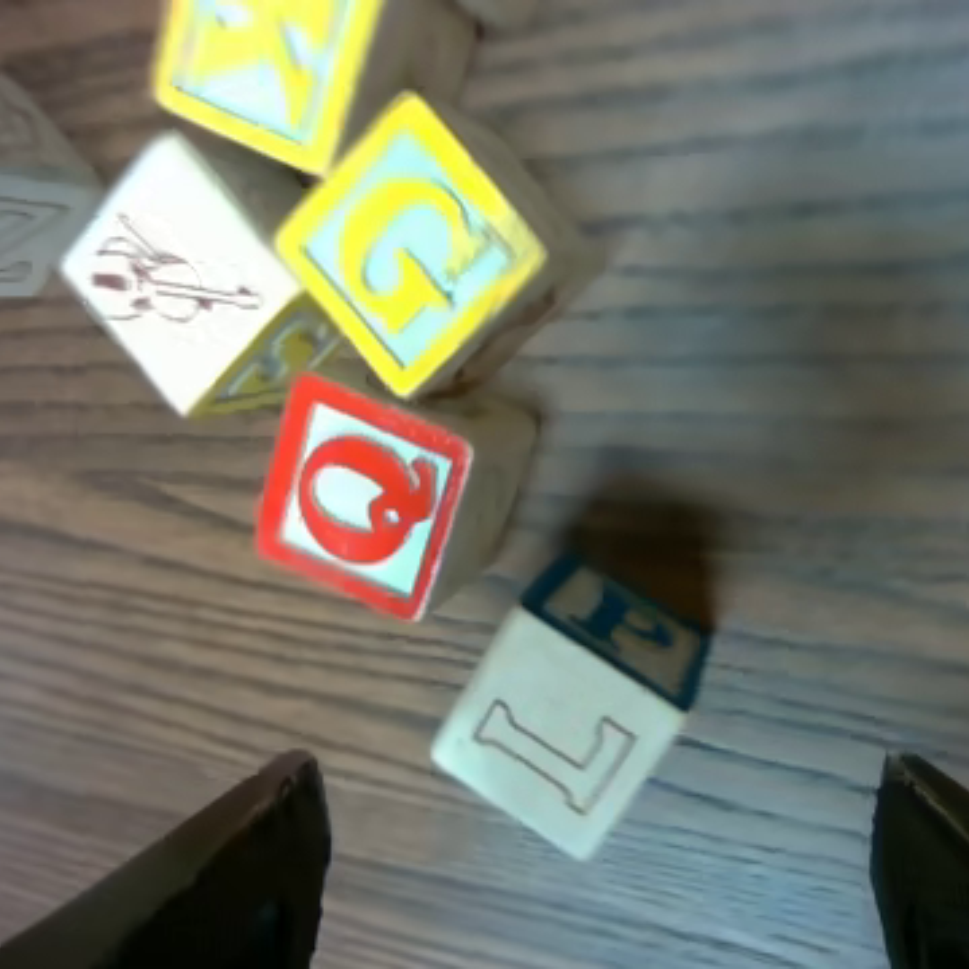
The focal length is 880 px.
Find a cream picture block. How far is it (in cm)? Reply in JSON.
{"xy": [187, 238], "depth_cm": 12.7}
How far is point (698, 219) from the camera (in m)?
0.138
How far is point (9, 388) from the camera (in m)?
0.178
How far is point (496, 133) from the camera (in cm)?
14.3
